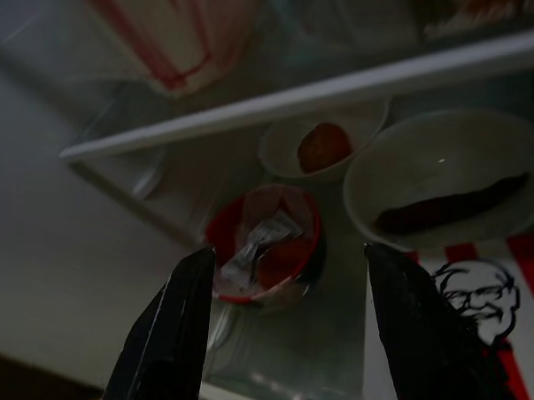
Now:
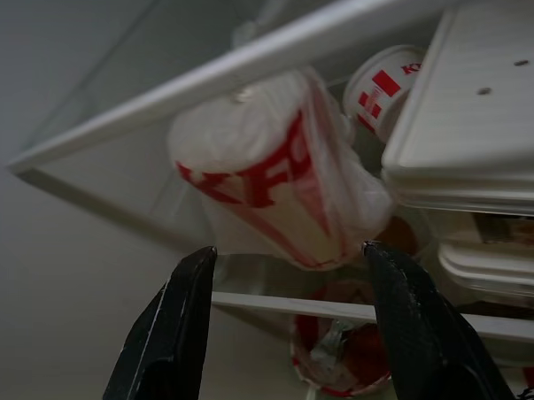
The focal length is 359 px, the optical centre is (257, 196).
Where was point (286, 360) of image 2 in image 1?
hidden
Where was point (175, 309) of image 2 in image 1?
on the gripper
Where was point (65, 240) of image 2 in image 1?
out of view
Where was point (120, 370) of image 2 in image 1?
on the gripper
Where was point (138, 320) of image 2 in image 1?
on the gripper
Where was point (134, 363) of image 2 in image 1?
on the gripper
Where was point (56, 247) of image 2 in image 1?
out of view
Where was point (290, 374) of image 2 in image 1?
hidden
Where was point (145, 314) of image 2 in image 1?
on the gripper
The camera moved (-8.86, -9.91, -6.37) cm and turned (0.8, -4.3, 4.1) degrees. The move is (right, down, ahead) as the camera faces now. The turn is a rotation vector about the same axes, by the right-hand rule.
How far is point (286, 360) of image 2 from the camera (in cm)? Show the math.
Same point in image 1: hidden, so can't triangulate
Estimated depth: about 43.9 cm
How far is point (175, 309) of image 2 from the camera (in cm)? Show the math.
Same point in image 1: it moves with the camera, so can't triangulate
Estimated depth: about 7.8 cm
